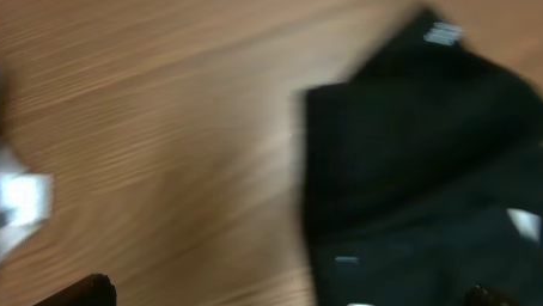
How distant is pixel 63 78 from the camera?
1.136 feet

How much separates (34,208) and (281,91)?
0.23 meters

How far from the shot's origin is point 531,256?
324 mm

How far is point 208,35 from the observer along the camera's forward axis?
1.142 feet

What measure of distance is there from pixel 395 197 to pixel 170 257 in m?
0.20

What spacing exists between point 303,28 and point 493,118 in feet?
0.58

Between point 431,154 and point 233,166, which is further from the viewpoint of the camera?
point 233,166

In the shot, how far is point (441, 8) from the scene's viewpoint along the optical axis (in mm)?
351

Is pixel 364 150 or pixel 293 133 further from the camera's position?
pixel 293 133

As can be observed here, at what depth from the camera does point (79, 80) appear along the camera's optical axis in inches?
13.63

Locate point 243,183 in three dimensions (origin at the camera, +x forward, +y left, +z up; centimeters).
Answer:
(34.8, 2.4, -2.7)

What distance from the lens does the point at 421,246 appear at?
0.30 m

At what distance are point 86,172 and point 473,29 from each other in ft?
1.22

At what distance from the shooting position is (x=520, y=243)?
0.32 meters

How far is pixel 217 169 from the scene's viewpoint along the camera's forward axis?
0.35m

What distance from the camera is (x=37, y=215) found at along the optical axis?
33.3 cm

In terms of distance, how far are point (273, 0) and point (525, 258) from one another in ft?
1.04

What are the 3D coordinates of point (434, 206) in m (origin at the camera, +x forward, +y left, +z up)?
(0.300, -0.129, -0.042)

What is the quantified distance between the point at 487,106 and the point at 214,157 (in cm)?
23.0

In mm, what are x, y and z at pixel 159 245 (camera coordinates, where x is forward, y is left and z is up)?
(347, 98, -82)

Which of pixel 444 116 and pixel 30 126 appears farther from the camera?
pixel 30 126
